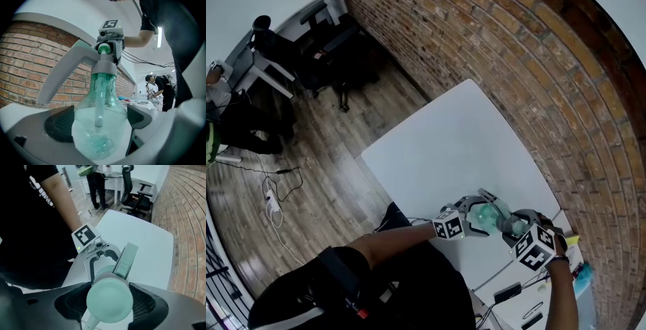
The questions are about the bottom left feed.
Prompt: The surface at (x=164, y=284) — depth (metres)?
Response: ~0.252 metres.

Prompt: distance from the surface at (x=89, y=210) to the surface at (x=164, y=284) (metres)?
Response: ~2.028 metres.

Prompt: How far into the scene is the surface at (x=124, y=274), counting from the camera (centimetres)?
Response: ~8.9 centimetres.

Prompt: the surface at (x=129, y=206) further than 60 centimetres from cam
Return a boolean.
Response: True

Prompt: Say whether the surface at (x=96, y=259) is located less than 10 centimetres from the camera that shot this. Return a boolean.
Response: False

